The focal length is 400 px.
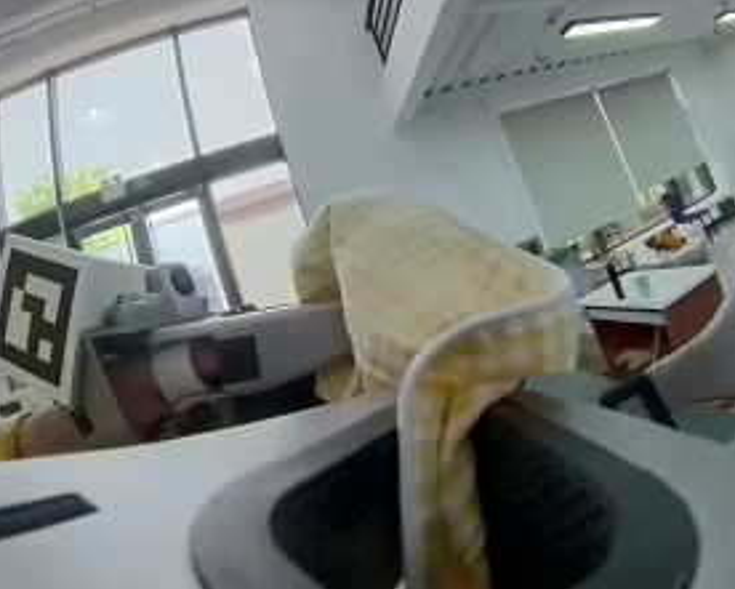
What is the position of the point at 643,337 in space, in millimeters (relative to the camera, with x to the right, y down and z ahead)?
(1327, 276, 1722)

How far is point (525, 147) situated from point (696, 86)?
342.6 centimetres

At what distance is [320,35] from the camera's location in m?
3.883

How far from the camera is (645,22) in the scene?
2.446 metres

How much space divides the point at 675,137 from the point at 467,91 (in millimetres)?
3389

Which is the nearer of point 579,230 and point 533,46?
point 533,46

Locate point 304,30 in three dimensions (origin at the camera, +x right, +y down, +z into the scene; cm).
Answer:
(-81.8, -283.2, 386.3)

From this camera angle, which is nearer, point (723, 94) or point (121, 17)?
point (121, 17)

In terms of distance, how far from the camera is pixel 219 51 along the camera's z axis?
159.37 inches

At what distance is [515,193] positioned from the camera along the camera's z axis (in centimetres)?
419.0

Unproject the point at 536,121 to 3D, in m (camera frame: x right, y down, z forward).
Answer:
(2.008, -2.046, 4.210)

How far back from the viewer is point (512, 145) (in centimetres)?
419.0

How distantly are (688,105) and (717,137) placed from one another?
72.6 cm

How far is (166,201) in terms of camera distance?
4.170 meters

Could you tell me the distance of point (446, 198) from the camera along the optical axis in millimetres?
4117

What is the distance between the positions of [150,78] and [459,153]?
3.623m

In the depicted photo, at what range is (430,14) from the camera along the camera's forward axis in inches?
82.61

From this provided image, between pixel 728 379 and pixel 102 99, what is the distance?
5.474 m

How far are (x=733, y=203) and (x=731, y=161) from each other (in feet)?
2.304

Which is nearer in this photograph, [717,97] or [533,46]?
[533,46]

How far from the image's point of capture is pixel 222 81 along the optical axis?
4082mm
